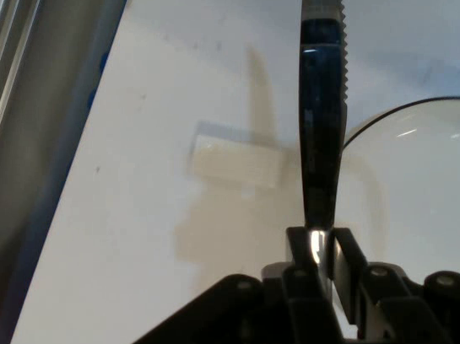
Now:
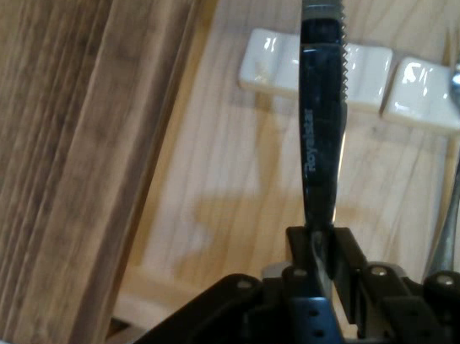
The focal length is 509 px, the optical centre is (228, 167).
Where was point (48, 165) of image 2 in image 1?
out of view
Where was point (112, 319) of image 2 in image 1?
out of view
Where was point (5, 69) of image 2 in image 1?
out of view
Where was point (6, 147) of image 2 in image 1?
out of view
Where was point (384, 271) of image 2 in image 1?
on the gripper
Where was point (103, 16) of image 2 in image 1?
out of view
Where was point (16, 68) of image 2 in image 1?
out of view
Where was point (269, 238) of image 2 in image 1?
out of view
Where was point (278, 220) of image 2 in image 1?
out of view
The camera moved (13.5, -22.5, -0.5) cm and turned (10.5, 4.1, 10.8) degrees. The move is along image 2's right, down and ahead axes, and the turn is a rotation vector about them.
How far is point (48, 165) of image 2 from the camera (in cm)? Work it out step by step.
Same point in image 1: out of view, so can't triangulate
Depth by eye ≈ 30.9 cm
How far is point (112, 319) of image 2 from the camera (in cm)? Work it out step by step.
Same point in image 1: out of view, so can't triangulate
Depth by eye ≈ 32.5 cm
